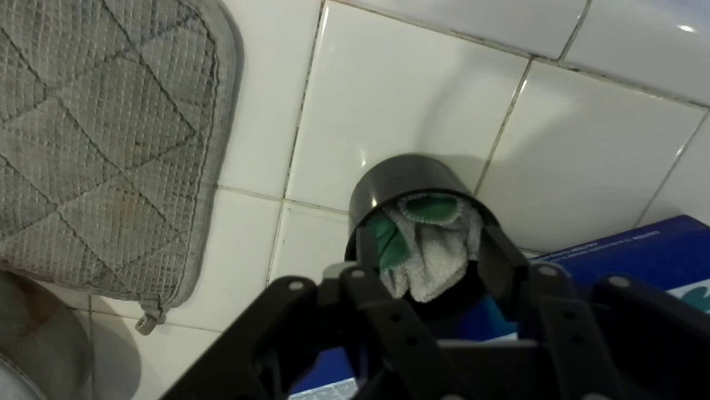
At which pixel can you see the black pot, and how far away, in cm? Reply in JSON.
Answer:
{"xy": [407, 174], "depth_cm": 21.4}

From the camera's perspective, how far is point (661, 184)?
258mm

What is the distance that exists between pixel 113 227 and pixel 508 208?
0.247 metres

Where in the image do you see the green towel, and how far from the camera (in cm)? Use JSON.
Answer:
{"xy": [435, 253], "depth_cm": 21.7}

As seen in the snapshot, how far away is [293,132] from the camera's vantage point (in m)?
0.233

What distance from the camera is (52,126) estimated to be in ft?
0.715

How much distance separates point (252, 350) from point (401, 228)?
0.429ft

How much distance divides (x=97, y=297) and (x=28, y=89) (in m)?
0.144

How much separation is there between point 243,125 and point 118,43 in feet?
0.232

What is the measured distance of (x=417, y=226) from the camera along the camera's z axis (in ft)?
0.722

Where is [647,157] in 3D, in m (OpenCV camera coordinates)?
(0.177, -0.028, 0.249)

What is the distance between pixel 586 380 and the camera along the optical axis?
7.4cm

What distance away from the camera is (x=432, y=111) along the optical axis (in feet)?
0.757

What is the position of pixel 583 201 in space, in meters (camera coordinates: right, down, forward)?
(0.145, -0.001, 0.262)

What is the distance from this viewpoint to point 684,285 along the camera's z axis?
22.8 cm

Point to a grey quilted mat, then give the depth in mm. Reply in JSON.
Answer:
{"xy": [99, 139], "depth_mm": 223}

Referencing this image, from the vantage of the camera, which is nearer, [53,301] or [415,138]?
[415,138]

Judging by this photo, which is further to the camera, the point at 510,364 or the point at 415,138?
the point at 415,138

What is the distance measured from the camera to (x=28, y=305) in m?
0.253

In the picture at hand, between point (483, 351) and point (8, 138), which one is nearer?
point (483, 351)
